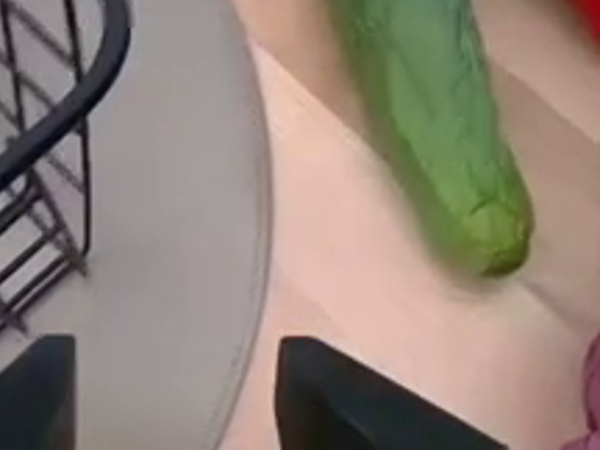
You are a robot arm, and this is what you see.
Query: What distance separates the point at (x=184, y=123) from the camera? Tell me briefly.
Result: Maybe 28.6 cm.
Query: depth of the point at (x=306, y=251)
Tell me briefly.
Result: Roughly 27.3 cm from the viewpoint.
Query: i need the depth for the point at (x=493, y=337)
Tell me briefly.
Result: Looks like 26.6 cm.
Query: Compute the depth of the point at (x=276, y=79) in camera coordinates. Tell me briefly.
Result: Estimated at 29.3 cm.
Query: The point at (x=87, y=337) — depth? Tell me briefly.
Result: 26.2 cm from the camera.
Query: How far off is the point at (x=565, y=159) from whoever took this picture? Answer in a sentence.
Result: The depth is 28.5 cm.
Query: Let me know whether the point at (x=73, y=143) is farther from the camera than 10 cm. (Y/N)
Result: Y
